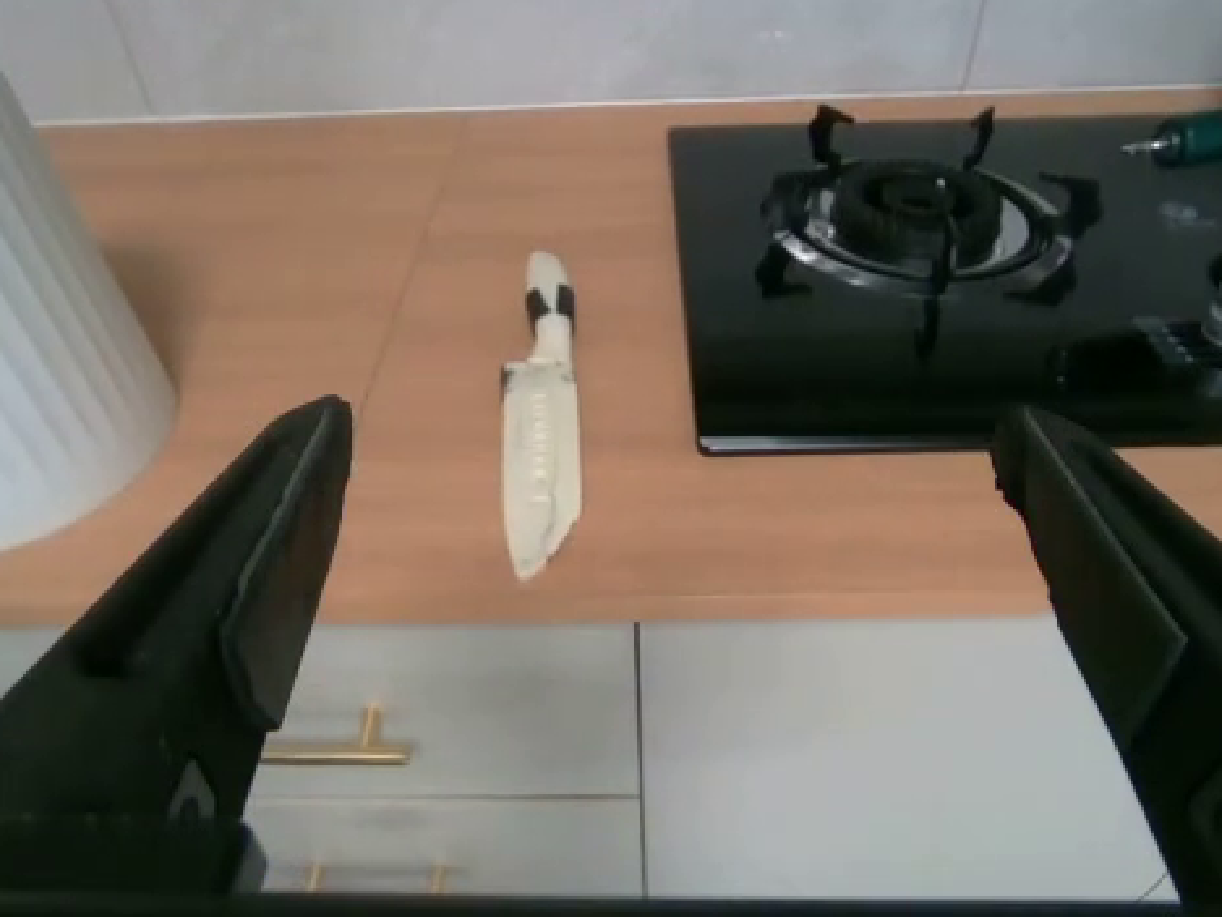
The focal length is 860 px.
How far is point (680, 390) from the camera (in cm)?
47.3
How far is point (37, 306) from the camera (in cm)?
40.2
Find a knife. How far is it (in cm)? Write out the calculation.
Location: (541, 448)
Edge pixels: (502, 415), (578, 415)
Apparent size = 578 - 502 = 76 px
Actual size ≈ 4.0 cm
Distance from the camera = focal length · actual size / apparent size = 860 · 4.0 / 76 = 45.3 cm
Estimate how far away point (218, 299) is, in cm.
55.3
